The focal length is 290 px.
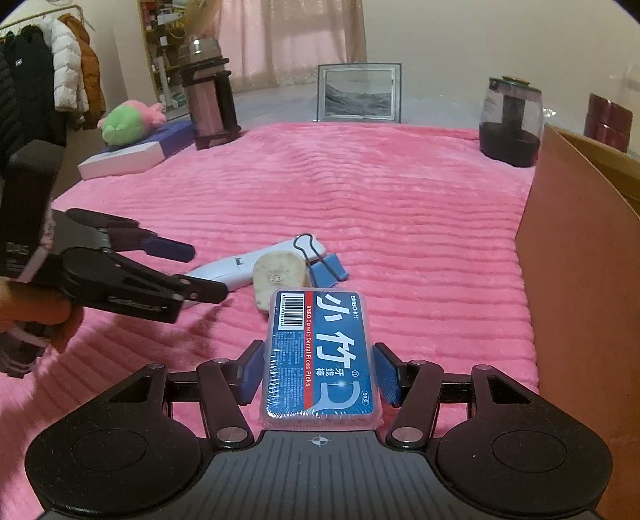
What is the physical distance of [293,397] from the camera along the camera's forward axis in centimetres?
10.9

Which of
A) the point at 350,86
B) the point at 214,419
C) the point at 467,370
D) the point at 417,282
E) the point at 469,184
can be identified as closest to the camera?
the point at 214,419

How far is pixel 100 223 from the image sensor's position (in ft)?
0.670

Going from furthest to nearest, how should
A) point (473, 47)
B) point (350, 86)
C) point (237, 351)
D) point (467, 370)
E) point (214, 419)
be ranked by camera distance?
point (473, 47) > point (350, 86) > point (237, 351) > point (467, 370) > point (214, 419)

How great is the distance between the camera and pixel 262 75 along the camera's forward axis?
5.900 feet

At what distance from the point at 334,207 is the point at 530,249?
21.6 centimetres

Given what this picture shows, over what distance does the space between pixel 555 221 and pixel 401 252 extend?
0.470 feet

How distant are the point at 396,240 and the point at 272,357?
20.0 cm

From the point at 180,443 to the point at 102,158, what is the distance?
2.968 feet

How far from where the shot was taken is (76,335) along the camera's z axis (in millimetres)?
234

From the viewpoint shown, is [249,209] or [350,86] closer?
[249,209]

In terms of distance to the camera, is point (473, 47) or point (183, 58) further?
point (473, 47)

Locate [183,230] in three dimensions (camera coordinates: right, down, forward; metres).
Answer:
(-0.174, -0.059, 0.360)

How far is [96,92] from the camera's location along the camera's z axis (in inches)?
36.73

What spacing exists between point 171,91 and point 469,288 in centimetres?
212.4

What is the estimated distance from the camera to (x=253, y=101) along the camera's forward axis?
124.6 centimetres

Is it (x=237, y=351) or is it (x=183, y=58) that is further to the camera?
(x=183, y=58)

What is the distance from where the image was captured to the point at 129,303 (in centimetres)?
15.5

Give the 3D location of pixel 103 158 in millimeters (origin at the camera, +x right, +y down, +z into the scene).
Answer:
(-602, -331, 637)

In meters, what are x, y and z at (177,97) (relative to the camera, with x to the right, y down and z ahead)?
(-1.014, -1.290, 1.707)

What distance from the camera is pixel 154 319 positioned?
0.554 ft

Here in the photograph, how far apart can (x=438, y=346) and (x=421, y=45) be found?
1.255 meters

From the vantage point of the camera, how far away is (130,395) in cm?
6.7
